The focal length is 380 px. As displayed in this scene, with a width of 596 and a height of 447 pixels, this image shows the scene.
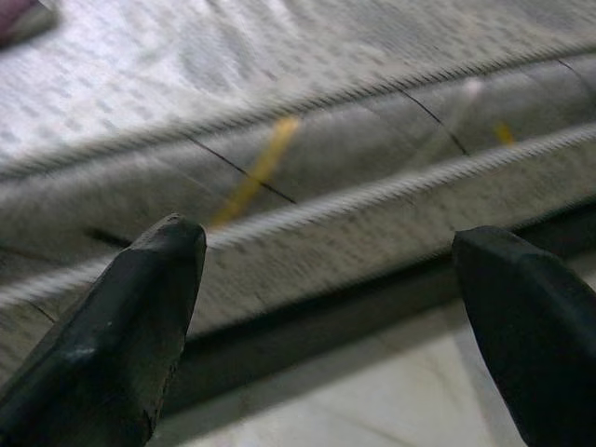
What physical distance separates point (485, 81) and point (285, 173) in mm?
164

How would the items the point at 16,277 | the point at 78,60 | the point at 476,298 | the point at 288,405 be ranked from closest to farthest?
the point at 476,298, the point at 16,277, the point at 78,60, the point at 288,405

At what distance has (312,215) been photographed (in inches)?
10.78

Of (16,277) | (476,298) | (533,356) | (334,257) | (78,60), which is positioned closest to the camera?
(533,356)

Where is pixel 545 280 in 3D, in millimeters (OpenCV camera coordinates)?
(44, 11, 67)

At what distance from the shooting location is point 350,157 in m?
0.261

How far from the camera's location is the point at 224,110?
9.06 inches

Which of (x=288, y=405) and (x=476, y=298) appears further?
(x=288, y=405)

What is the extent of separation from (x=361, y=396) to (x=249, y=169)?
433 mm

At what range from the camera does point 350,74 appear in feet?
0.851

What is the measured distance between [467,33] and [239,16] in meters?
0.183

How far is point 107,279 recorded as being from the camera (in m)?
0.066

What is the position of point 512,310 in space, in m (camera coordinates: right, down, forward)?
(0.042, 0.017, 0.073)

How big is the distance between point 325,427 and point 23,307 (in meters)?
0.415

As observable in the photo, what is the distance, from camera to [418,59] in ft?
0.905

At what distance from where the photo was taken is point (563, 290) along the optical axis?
0.064m

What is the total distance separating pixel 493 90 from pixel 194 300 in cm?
27.7

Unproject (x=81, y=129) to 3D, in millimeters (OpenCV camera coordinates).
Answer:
(-122, -51, 213)

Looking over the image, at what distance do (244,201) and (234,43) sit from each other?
124 mm

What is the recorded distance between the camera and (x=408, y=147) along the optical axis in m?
0.274

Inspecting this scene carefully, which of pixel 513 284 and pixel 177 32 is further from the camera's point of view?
pixel 177 32

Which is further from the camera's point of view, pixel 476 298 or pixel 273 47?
pixel 273 47

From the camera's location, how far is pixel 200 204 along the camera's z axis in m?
0.234
